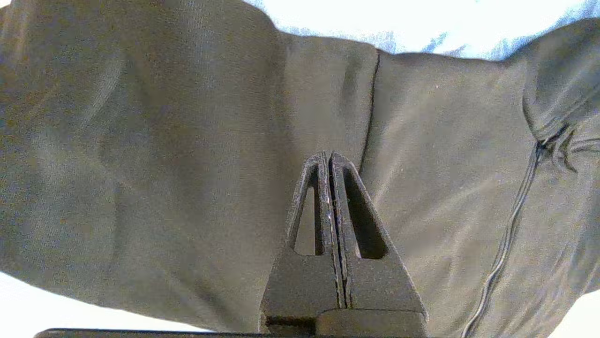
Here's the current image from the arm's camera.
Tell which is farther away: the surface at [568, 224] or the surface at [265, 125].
surface at [568, 224]
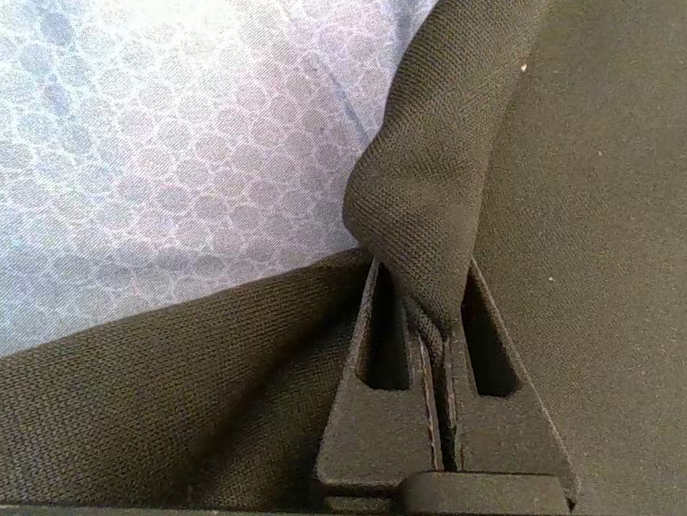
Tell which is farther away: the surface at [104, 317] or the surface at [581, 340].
surface at [581, 340]
